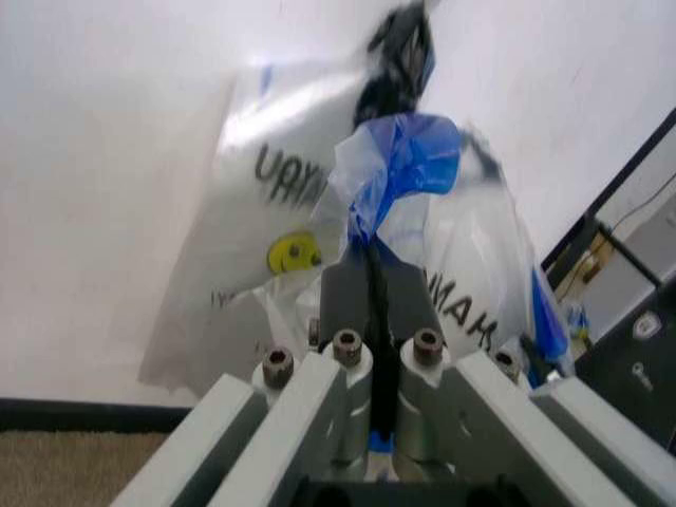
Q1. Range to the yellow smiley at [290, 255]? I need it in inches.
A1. 17 in

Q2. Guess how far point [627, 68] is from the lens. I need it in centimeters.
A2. 49 cm

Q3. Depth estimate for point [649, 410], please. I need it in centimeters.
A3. 65 cm

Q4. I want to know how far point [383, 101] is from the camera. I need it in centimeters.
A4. 36 cm

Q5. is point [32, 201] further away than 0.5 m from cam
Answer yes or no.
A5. No

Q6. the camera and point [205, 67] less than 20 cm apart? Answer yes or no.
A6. No

